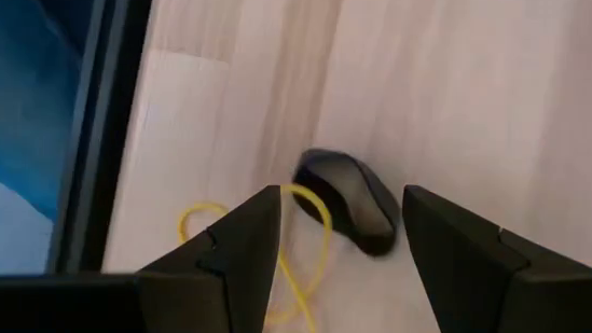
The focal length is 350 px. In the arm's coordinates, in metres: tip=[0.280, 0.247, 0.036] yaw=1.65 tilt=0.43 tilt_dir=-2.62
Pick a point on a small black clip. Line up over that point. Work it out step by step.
Small black clip: at (346, 203)
Going straight down, the gripper lands at: (354, 192)
Offset right in the picture: about -0.002 m
Offset up in the picture: about -0.004 m
Picture right, in the arm's axes = (cos(yaw), sin(yaw)) = (cos(1.65), sin(1.65)) = (-0.079, 0.997)
Picture up, in the arm's axes = (-sin(yaw), cos(yaw)) = (-0.997, -0.079)
Move = offset right * picture right + offset up * picture up = -0.002 * (-0.079, 0.997) + (-0.004) * (-0.997, -0.079) = (0.004, -0.002) m
Goal = tip + move = (0.280, 0.247) + (0.004, -0.002) = (0.284, 0.245) m
Length of the move = sqrt(0.004^2 + (-0.002)^2) = 0.004 m
Lined up to begin with (within 0.02 m)? 0.004 < 0.02, so yes
